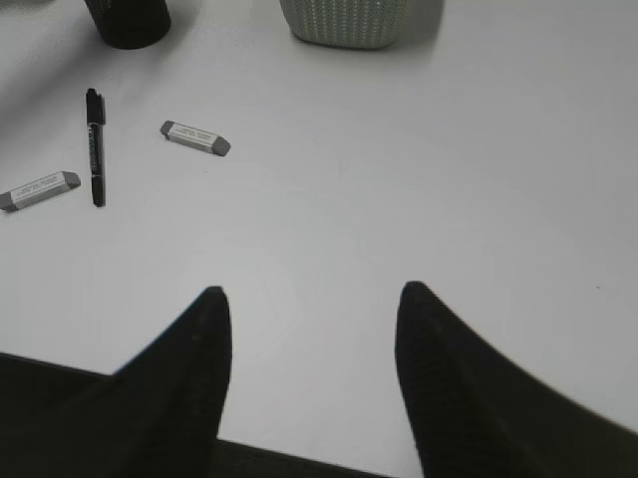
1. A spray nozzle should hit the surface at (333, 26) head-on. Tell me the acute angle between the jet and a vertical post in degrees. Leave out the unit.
82
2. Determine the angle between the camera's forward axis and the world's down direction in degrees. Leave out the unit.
29
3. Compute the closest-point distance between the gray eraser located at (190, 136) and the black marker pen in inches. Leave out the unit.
2.0
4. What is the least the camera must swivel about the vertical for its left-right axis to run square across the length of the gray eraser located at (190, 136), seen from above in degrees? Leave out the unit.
68
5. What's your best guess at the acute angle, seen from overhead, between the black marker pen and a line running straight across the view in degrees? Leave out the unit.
77
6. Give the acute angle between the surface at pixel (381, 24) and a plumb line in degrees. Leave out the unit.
8
